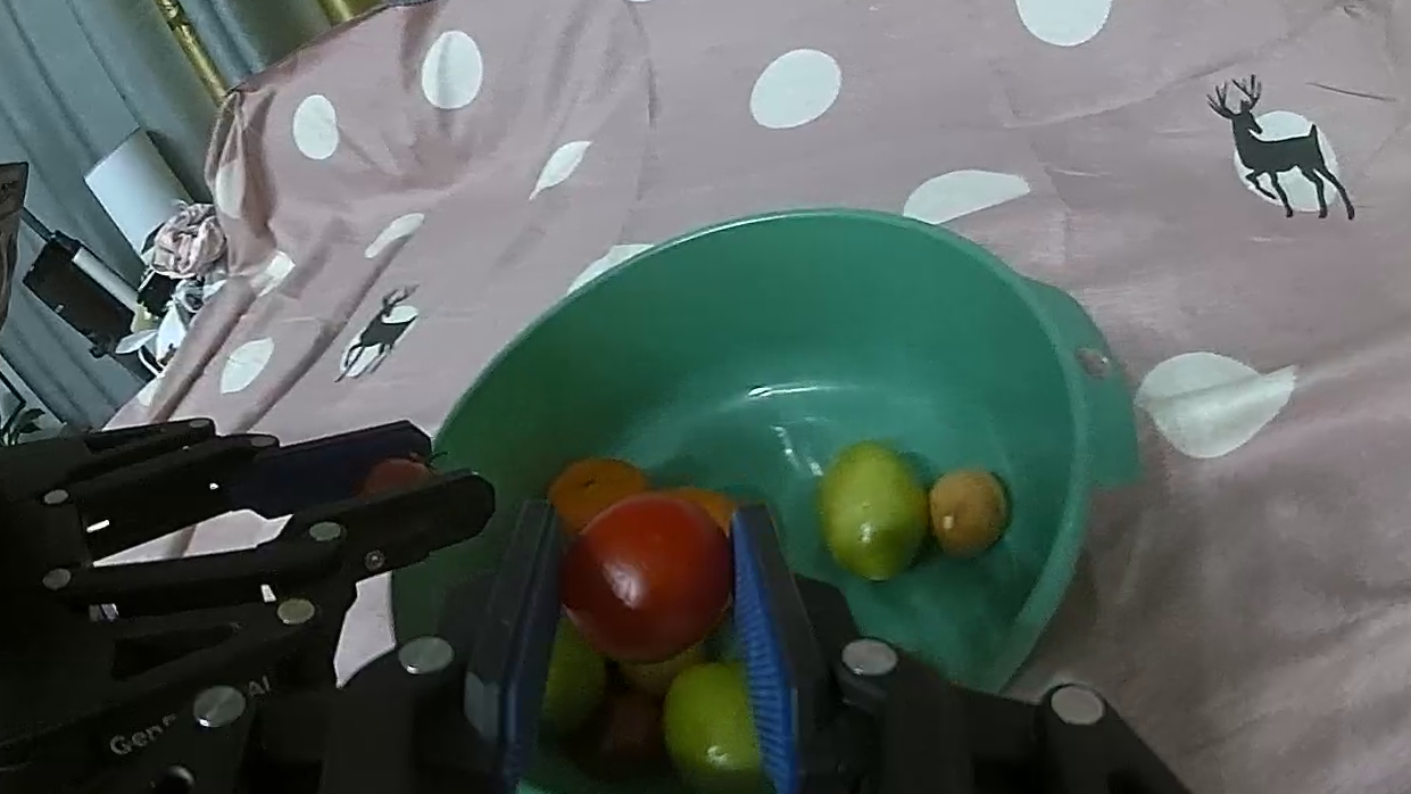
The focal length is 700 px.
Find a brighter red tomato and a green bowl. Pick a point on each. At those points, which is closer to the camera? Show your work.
Brighter red tomato: pixel (646, 578), depth ≈ 10.9 cm
Green bowl: pixel (740, 352), depth ≈ 27.7 cm
Depths: 10.9 < 27.7
Closer: brighter red tomato
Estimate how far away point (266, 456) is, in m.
0.16
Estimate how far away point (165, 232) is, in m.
0.79
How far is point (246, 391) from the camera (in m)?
0.52
